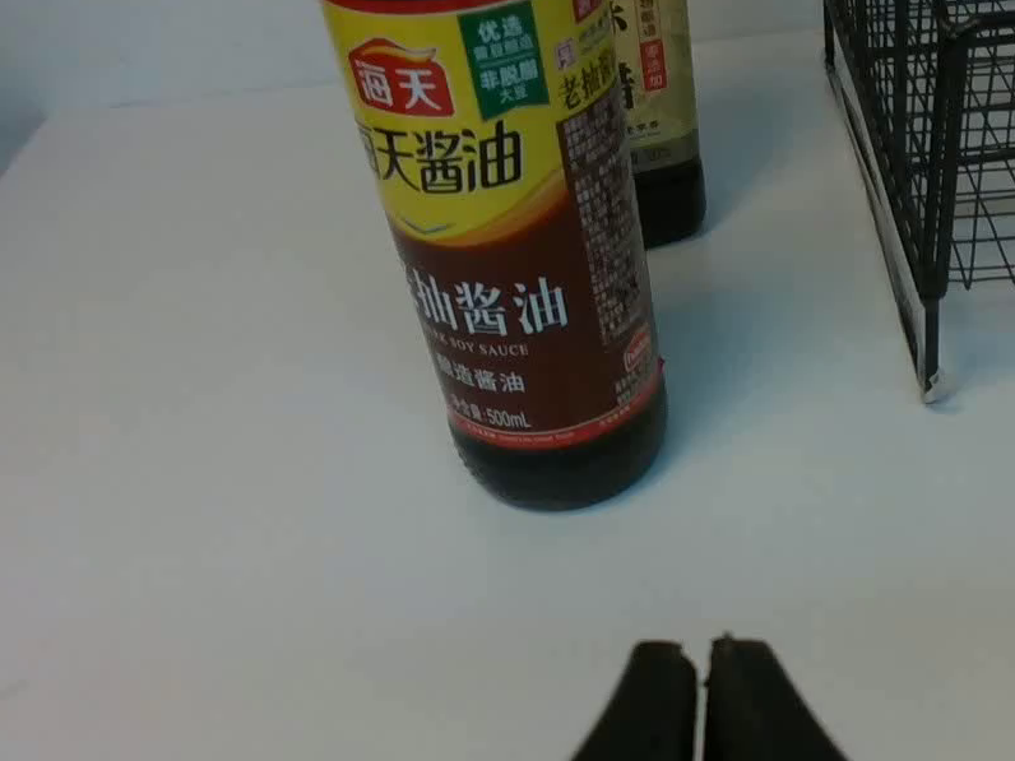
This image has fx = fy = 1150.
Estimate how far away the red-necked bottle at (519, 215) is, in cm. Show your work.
Actual size ≈ 6.3 cm
Edges: (396, 251), (634, 182)
Size in the image = √((634 - 396)² + (251 - 182)²) = 248 px
Depth = focal length · actual size / size in the image = 1150 · 6.3 / 248 = 29.2 cm
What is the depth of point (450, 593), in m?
0.325
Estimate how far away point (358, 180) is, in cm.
50.1
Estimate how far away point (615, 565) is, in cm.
32.6
